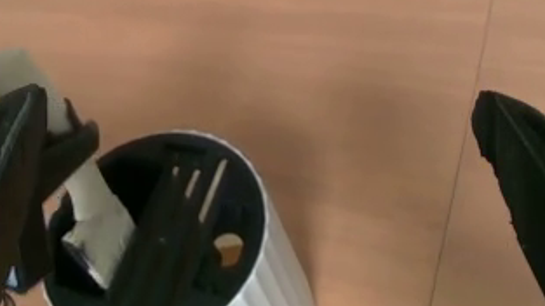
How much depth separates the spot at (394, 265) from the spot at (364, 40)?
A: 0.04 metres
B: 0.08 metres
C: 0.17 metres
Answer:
C: 0.17 metres
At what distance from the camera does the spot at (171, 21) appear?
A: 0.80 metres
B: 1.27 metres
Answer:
A: 0.80 metres
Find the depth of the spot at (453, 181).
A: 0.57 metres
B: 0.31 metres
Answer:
A: 0.57 metres
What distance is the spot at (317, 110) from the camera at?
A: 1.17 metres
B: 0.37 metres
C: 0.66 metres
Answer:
C: 0.66 metres
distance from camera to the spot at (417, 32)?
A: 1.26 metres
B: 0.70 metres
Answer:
B: 0.70 metres
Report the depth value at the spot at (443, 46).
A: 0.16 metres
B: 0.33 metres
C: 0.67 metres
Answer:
C: 0.67 metres
